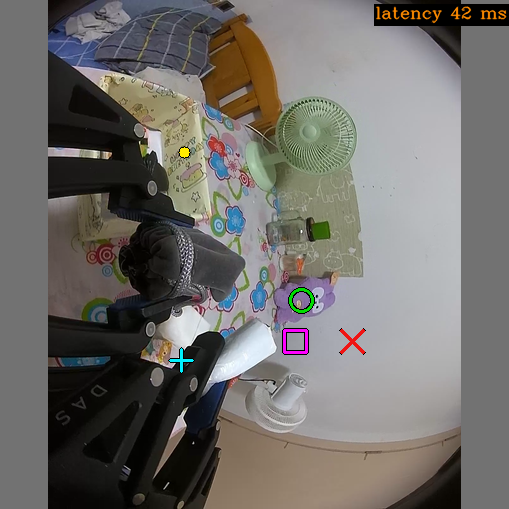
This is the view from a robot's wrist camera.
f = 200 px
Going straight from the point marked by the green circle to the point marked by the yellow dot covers 0.52 m.
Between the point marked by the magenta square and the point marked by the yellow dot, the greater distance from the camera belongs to the point marked by the magenta square.
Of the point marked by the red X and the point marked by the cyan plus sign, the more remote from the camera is the point marked by the red X.
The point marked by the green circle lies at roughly 0.58 m from the camera.
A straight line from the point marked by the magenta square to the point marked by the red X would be 0.25 m long.
